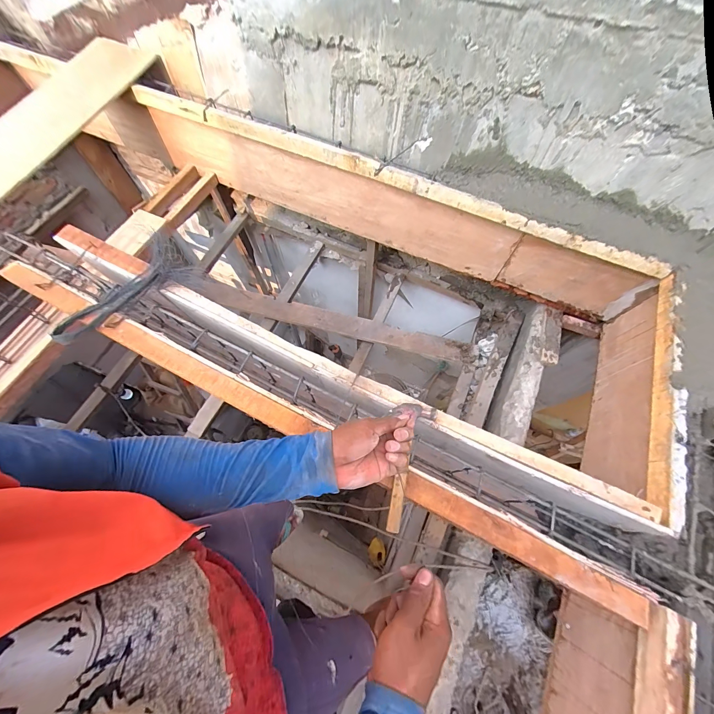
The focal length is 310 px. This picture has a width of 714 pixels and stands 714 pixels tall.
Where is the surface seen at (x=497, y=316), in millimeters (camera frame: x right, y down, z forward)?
(748, -216, 1663)

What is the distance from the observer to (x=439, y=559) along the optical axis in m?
1.069

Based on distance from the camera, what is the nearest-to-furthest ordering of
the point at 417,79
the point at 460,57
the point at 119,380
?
1. the point at 460,57
2. the point at 417,79
3. the point at 119,380

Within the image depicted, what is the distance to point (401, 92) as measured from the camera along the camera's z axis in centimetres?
105.9

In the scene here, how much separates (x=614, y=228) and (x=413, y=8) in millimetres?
914

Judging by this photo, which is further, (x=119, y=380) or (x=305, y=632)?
(x=119, y=380)

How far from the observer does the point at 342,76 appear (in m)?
1.074

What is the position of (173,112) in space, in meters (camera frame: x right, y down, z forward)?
(-0.735, -0.982, 1.249)

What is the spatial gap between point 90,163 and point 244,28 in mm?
1349

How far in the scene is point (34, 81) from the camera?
132.1cm

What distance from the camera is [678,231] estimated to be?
1.016 meters

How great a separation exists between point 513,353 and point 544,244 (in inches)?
19.38

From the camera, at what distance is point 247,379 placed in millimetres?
793

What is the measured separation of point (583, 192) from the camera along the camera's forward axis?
1051 mm

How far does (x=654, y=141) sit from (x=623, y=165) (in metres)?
0.078

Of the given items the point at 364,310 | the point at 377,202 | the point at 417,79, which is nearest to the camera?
the point at 417,79

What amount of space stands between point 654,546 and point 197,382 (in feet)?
3.882

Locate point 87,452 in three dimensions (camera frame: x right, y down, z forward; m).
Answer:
(-0.263, 0.093, 0.304)

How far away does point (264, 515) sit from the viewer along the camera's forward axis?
0.704 m

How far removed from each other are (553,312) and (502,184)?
1.847 ft

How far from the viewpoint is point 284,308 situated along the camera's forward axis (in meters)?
1.523

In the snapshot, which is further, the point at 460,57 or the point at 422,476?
the point at 460,57

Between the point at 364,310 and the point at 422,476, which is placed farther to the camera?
the point at 364,310
